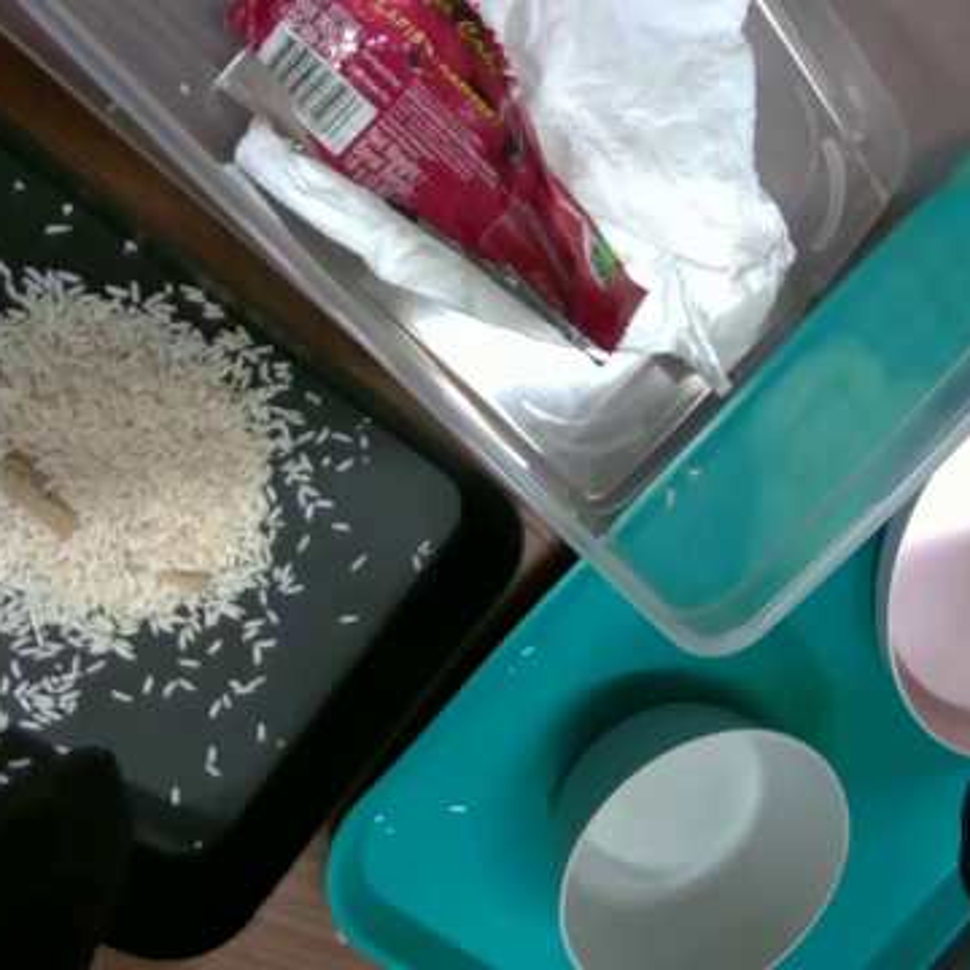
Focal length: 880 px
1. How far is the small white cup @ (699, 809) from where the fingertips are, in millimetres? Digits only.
298
